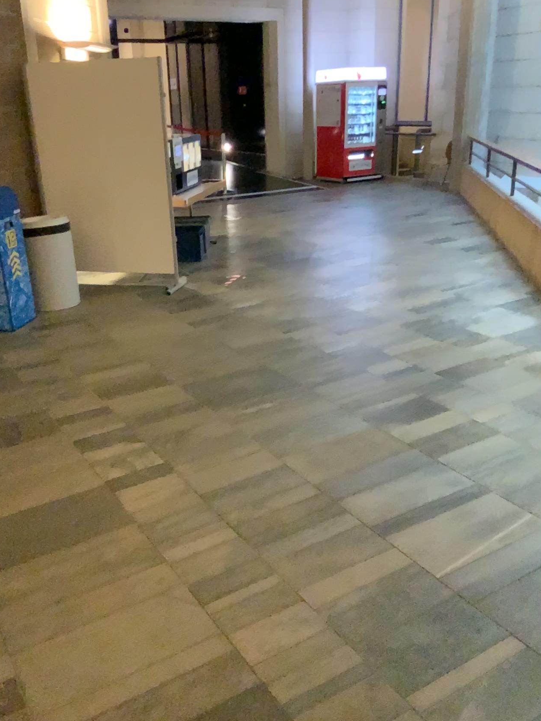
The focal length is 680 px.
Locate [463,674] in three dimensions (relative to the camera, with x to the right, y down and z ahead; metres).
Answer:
(0.56, 0.92, 2.00)

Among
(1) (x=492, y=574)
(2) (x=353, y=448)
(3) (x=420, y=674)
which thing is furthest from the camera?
(2) (x=353, y=448)

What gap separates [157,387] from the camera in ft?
13.3

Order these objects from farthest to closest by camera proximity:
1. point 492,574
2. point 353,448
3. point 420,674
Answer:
point 353,448, point 492,574, point 420,674

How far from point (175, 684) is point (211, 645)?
0.18 meters

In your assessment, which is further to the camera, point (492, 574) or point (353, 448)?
point (353, 448)

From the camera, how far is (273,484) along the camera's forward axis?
3026 mm

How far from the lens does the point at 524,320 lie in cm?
498

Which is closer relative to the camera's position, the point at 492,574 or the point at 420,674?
the point at 420,674

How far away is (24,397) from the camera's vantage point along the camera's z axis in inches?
156

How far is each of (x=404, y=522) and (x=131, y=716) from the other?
1292 mm

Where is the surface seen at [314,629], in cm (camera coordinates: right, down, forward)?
(14, 86, 219)

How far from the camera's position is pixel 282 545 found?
2.60 meters

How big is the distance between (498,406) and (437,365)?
639 mm

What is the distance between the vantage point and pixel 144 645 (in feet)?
6.99

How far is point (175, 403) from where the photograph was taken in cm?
384

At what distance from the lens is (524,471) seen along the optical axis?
3.06 m

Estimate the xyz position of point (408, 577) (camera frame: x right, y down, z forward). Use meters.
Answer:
(0.48, 0.76, 2.41)

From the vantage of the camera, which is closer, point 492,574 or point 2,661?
point 2,661

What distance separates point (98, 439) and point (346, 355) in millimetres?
1749

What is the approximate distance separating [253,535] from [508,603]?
947 millimetres

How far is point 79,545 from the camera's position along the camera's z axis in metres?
2.63

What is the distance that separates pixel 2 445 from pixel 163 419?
82 cm
